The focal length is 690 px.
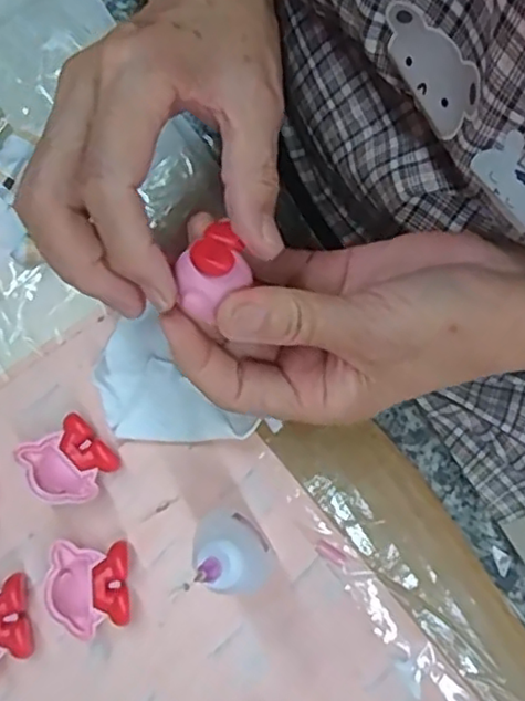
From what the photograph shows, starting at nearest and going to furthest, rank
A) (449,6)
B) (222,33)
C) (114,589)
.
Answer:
(449,6) → (222,33) → (114,589)

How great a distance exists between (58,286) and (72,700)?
173 millimetres

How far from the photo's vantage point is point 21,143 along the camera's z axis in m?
0.337

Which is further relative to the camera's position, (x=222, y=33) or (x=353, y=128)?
(x=353, y=128)

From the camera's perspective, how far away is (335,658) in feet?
0.960

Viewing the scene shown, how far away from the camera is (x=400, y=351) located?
0.805ft

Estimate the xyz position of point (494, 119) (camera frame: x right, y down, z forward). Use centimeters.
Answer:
(7.3, -7.3, 20.7)

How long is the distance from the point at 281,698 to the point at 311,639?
0.079ft

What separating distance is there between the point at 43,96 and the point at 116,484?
0.196 m

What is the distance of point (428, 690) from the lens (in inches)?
11.36

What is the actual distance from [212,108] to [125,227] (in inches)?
2.18

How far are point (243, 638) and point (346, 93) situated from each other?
24.2 centimetres

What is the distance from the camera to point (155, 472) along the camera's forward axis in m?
0.312

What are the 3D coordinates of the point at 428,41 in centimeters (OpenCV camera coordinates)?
(5.7, -10.7, 22.6)

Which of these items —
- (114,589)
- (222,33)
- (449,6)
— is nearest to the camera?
(449,6)

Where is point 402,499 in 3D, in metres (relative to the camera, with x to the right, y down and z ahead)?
(0.061, 0.063, 0.302)

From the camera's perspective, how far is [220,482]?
30.8 cm

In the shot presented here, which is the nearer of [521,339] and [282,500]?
[521,339]

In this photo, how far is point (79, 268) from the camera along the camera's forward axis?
0.233 metres

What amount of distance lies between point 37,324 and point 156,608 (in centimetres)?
13.5

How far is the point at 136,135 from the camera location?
21.4 centimetres

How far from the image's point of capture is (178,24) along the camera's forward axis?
0.227 meters

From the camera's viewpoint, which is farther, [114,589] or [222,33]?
[114,589]
